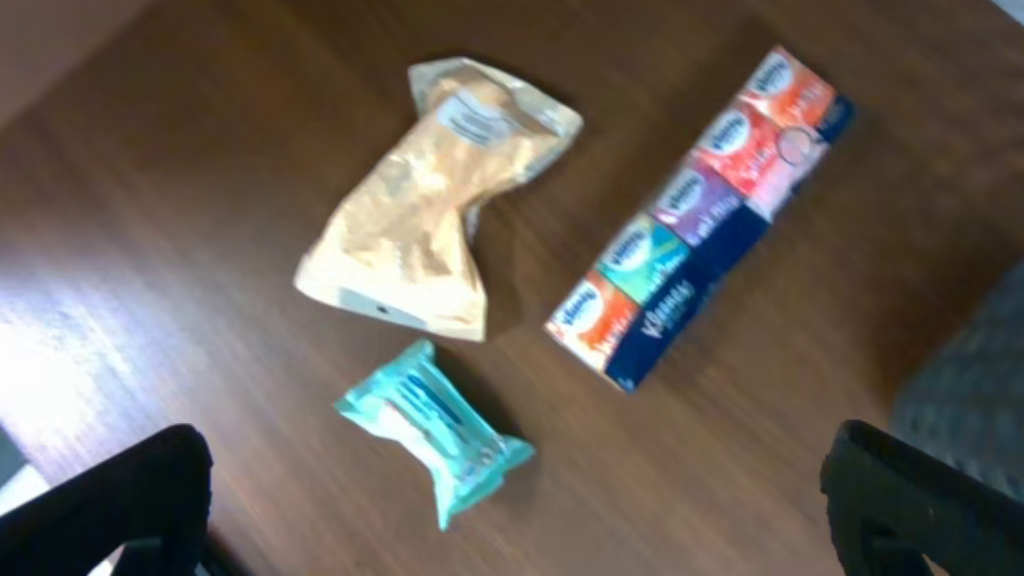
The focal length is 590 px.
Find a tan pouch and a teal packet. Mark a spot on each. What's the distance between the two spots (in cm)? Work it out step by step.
Tan pouch: pixel (386, 266), depth ≈ 42.9 cm
Teal packet: pixel (406, 406), depth ≈ 40.1 cm
Offset in the image plane ≈ 9.7 cm
Depth offset = 42.9 − 40.1 = 2.8 cm
Distance = √(offset in the image plane² + depth offset²) = √(9.7² + 2.8²) = 10.1 cm
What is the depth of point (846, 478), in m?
0.089
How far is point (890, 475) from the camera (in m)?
0.077
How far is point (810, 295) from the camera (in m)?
0.450
